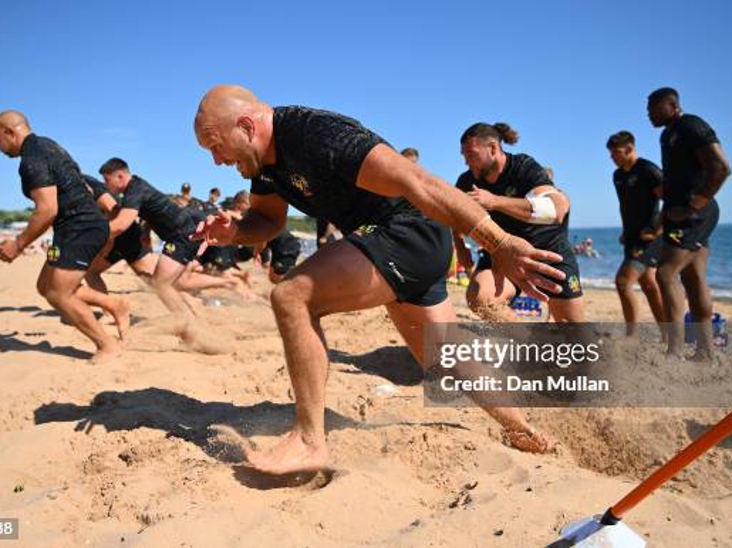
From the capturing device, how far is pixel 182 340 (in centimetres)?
512

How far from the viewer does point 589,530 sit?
171 cm

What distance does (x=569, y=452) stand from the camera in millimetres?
2863

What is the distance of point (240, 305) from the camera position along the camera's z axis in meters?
8.08

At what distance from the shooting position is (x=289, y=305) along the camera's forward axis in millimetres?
2374

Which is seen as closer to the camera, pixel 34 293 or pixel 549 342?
pixel 549 342

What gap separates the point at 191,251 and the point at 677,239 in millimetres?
4971

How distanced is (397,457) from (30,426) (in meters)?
2.12

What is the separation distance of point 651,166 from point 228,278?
5.63m

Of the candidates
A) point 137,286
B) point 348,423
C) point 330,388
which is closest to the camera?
point 348,423

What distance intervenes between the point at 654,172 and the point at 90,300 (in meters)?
5.66

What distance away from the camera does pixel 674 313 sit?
15.6 ft

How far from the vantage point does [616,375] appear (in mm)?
4015

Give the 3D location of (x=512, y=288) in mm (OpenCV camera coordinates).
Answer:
(1154, 118, 4449)

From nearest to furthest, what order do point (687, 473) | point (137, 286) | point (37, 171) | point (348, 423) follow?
point (687, 473)
point (348, 423)
point (37, 171)
point (137, 286)

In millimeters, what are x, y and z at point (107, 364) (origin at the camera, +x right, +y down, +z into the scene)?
(-2131, 743, 4509)

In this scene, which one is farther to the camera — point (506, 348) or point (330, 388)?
point (506, 348)

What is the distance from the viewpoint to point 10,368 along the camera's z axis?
415 cm

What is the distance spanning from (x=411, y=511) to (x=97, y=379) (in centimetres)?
284

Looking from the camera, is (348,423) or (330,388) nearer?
(348,423)

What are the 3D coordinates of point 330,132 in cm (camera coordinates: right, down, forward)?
(-15, -58, 229)

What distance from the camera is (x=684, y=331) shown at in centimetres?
524

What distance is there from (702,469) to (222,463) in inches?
85.4
